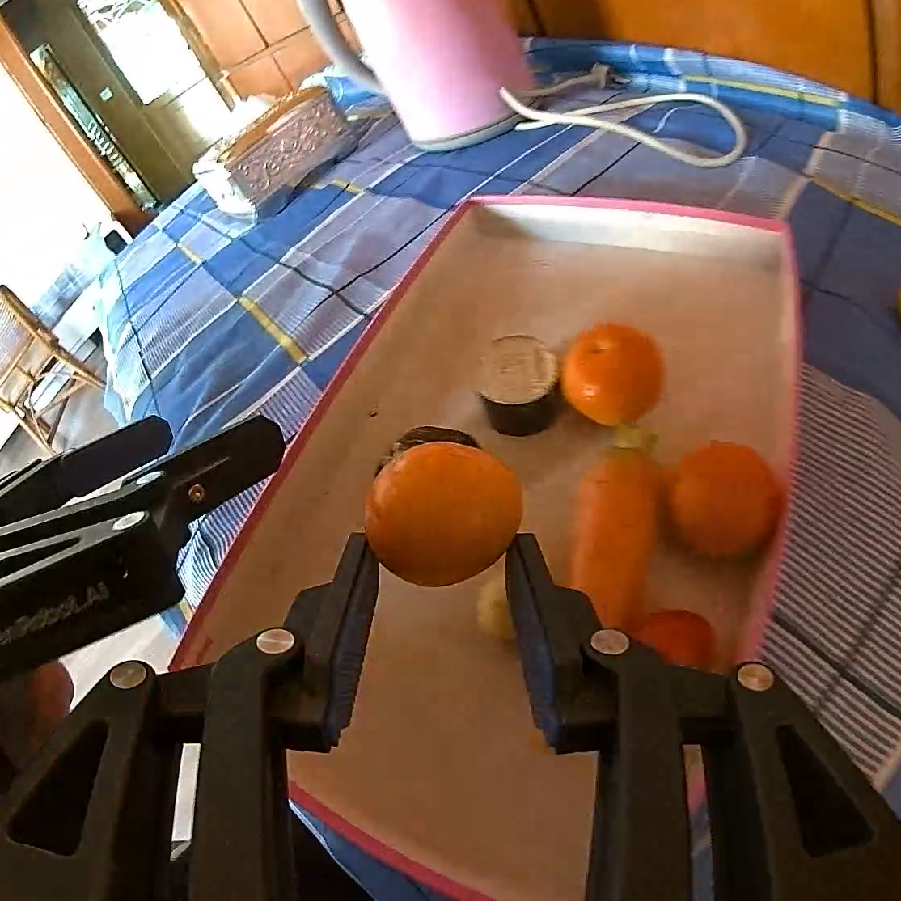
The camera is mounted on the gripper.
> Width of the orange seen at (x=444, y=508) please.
~34 mm.
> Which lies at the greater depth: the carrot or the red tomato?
The carrot.
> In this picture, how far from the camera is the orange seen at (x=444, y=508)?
~106 mm.
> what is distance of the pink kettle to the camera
~343 mm.
